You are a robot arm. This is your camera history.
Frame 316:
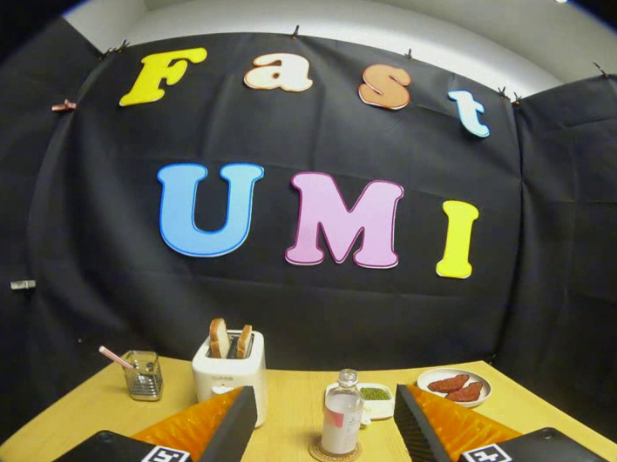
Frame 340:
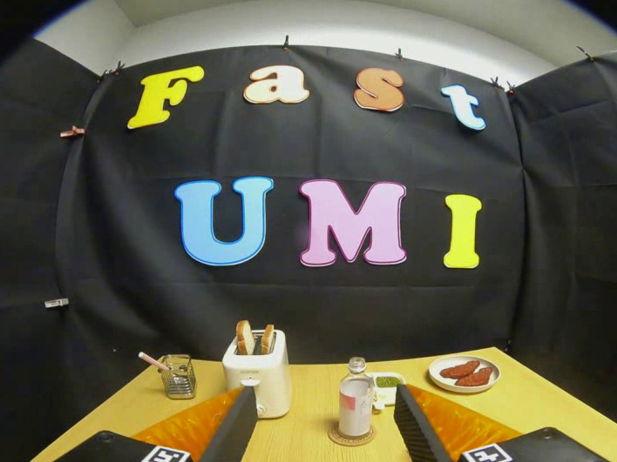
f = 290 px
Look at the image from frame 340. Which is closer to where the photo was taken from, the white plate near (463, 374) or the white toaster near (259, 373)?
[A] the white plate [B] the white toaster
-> B
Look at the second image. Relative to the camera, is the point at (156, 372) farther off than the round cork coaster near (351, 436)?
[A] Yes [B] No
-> A
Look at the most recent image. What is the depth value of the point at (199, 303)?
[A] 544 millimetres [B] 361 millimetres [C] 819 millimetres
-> C
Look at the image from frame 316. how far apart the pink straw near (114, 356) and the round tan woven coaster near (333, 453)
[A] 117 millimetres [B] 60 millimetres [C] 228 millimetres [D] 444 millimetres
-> D
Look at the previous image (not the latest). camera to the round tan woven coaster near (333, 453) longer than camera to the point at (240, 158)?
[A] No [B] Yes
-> A
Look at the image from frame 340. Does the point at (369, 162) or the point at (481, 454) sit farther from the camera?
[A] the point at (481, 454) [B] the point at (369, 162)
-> B
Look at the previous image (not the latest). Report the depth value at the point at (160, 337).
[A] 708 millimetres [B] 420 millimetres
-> A
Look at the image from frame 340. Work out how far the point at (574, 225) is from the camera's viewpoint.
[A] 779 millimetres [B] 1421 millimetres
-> A
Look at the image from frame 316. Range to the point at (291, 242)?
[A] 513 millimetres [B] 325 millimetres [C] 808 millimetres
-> C
